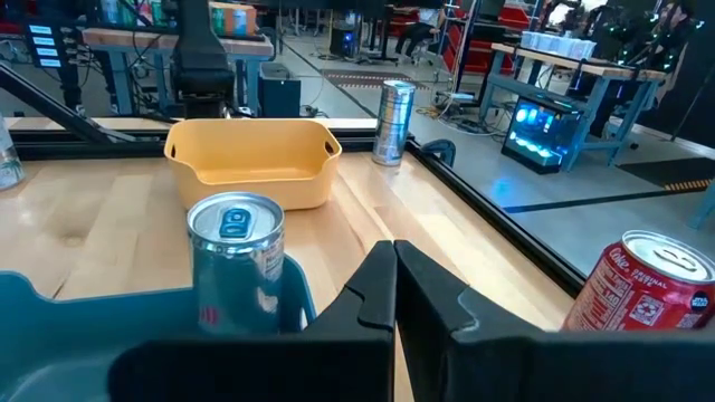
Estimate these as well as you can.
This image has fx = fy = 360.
Question: Is the silver can at x=398, y=89 small enough across to fit a 4 centimeters opening? Yes or no?
Answer: No

Question: Quick one: depth of the red can at x=649, y=289? A rough figure will do.
Answer: 23 centimeters

Question: Estimate the physical length of the silver can at x=398, y=89 from the picture. A rough figure will do.
Answer: 14 centimeters

Question: Give the depth of the silver can at x=398, y=89 relative to the camera. A rough figure will do.
Answer: 57 centimeters

Question: Please compute the straight-line distance between the silver can at x=398, y=89 and the red can at x=649, y=289. A rough figure will do.
Answer: 43 centimeters

